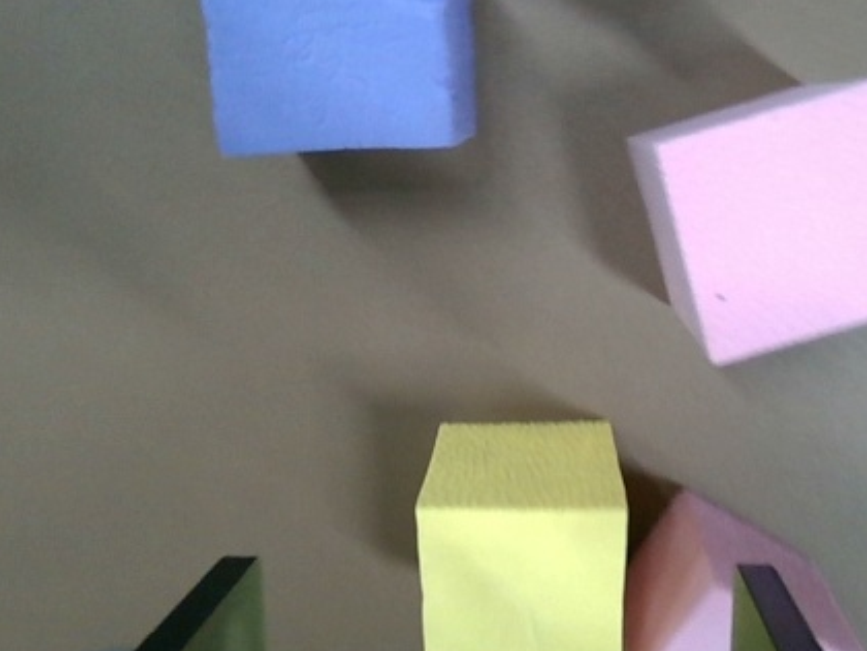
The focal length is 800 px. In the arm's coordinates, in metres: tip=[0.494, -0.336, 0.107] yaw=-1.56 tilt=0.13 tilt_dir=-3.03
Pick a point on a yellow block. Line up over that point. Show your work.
Yellow block: pixel (523, 556)
Where the gripper would land: (515, 407)
Gap right in the image ≈ 0.004 m
Gap up in the image ≈ -0.024 m
Image right, in the arm's axes = (cos(yaw), sin(yaw)) = (cos(-1.56), sin(-1.56)) = (0.011, -1.000)
Image up, in the arm's axes = (-sin(yaw), cos(yaw)) = (1.000, 0.011)
Move = gap right × image right + gap up × image up = 0.004 × (0.011, -1.000) + (-0.024) × (1.000, 0.011) = (-0.024, -0.004) m
Goal = tip + move = (0.494, -0.336) + (-0.024, -0.004) = (0.470, -0.340) m
Length of the move = √((-0.024)² + (-0.004)²) = 0.024 m
Lined up before the move (within 0.02 m)? 0.024 ≥ 0.02, so no
